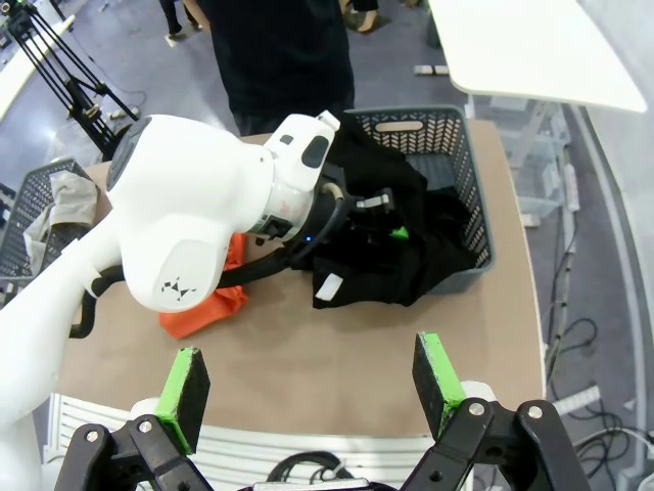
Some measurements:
how far away is the spot at (218, 196) from the camera in this shot
In cm, please. Answer in JSON.
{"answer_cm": 28.9}
Is the spot at (209, 157) set back farther from the camera than the spot at (569, 330)? Answer in JSON.
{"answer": false}
Say the depth of the spot at (545, 112). In cm, please. Answer in JSON.
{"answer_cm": 90.5}
Please report how much more distance separates the camera from the spot at (586, 92) than from the spot at (166, 192). In cm, please. Answer in JSON.
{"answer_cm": 45.5}
depth of the spot at (56, 450)
In cm, please. Answer in JSON.
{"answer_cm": 70.4}
What is the direct line distance between the spot at (586, 92) and the spot at (166, 192)? In cm, please. Answer in JSON.
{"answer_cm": 98.8}
